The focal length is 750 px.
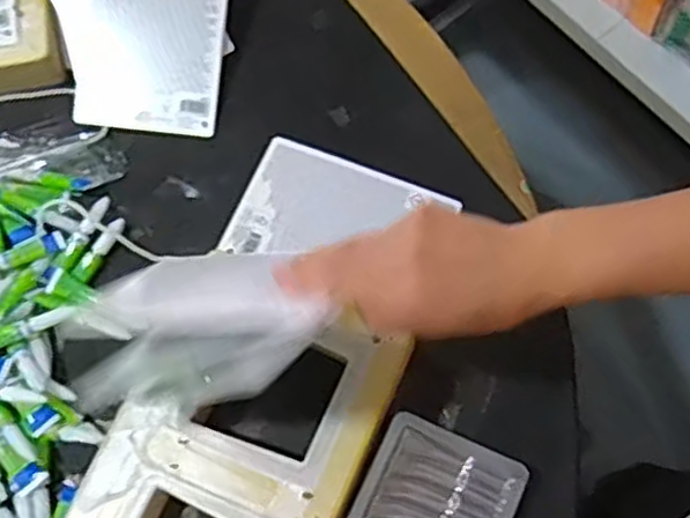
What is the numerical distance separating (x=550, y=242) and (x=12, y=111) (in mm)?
500

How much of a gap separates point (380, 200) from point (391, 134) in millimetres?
66

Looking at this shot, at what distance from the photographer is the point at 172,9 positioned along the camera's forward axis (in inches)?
26.08

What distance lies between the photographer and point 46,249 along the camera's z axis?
620mm

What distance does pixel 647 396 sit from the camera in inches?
49.17

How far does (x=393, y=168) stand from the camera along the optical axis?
63.3cm

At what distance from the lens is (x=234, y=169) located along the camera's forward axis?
64.1 cm

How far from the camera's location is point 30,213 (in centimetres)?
62.2

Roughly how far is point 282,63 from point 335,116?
67 mm

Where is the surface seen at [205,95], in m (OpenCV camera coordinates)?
(-0.114, -0.137, 0.659)

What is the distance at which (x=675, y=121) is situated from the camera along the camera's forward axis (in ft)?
2.053

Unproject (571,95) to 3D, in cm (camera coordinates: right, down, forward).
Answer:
(46.6, -33.0, 149.5)

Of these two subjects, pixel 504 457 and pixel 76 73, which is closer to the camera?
pixel 504 457

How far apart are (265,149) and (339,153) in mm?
61

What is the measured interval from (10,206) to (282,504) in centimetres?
31.8

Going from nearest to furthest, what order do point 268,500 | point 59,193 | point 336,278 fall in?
point 336,278, point 268,500, point 59,193

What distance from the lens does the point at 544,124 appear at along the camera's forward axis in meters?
1.558

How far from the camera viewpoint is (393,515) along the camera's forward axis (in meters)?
0.519

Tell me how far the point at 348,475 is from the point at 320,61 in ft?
1.164

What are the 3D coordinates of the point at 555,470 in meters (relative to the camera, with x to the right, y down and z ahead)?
(0.157, 0.156, 0.534)

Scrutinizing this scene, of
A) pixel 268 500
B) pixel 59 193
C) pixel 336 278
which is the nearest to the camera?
pixel 336 278

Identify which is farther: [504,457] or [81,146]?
[81,146]
